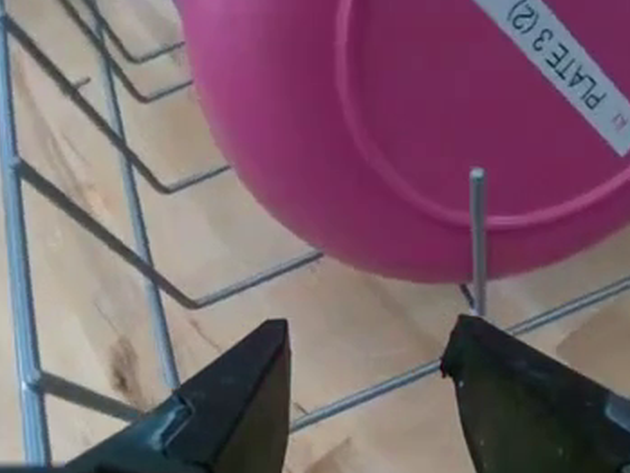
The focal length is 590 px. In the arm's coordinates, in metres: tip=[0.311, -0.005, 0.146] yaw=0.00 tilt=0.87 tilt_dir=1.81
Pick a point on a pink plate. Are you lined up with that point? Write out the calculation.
Pink plate: pixel (472, 89)
Where the gripper would land if lowered vertically: (452, 462)
Gap right in the image ~ 0.023 m
Gap up in the image ~ 0.075 m
Image right, in the arm's axes = (cos(yaw), sin(yaw)) = (cos(0.00), sin(0.00)) = (1.000, 0.000)
Image up, in the arm's axes = (-sin(yaw), cos(yaw)) = (0.000, 1.000)
Move = gap right * image right + gap up * image up = 0.023 * (1.000, 0.000) + 0.075 * (0.000, 1.000) = (0.023, 0.075) m
Goal = tip + move = (0.311, -0.005) + (0.023, 0.075) = (0.334, 0.070) m
Distance to move = sqrt(0.023**2 + 0.075**2) = 0.078 m
Lined up (within 0.02 m)? 0.078 >= 0.02, so no
